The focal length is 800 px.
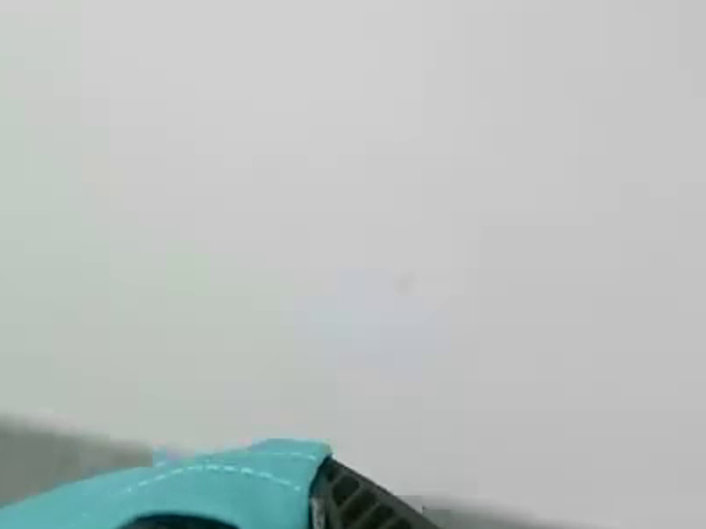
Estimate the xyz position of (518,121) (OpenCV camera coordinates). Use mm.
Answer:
(60, -51, 294)

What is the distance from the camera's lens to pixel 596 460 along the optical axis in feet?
1.19

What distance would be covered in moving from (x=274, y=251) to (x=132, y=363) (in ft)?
0.26

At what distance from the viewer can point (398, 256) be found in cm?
31.0

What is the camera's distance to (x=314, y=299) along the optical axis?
0.32 metres

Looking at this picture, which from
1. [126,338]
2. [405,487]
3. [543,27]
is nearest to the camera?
[543,27]

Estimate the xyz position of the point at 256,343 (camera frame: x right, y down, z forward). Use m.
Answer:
(-0.040, 0.032, 0.327)

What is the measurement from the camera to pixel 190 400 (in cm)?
34.0

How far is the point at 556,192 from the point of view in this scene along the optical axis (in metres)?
0.30

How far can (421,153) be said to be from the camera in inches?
11.71

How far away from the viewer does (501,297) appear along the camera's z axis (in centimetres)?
31.8

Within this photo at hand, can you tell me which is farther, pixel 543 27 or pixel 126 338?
pixel 126 338

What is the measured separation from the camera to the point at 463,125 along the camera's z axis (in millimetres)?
295

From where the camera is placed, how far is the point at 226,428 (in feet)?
1.15

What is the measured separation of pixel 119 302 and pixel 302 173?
0.297 ft

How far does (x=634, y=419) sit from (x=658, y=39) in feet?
0.53

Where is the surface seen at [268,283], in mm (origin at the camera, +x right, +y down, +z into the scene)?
(-33, 7, 314)

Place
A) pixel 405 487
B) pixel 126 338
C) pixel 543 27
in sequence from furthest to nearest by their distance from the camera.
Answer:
pixel 405 487 > pixel 126 338 > pixel 543 27

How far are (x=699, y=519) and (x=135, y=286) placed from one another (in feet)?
0.95

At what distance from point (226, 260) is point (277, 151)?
4.7 centimetres

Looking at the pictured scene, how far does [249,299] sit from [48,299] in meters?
0.08

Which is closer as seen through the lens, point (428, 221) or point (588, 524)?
point (428, 221)
